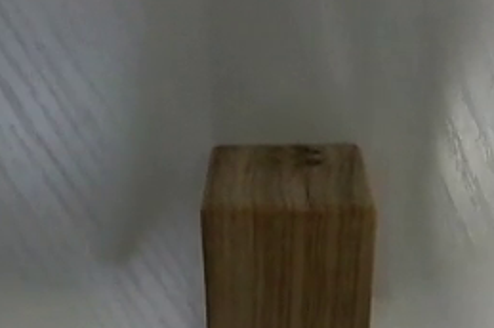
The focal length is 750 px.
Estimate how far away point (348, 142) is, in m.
0.144
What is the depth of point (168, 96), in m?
0.140
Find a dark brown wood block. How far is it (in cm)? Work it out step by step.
Location: (287, 214)
Edge pixels: (206, 305), (370, 305)
Size in pixels = 370 - 206 = 164 px
Real size ≈ 2.8 cm
Distance from the camera = focal length · real size / size in pixels = 750 · 2.8 / 164 = 12.8 cm
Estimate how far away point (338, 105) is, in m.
0.140
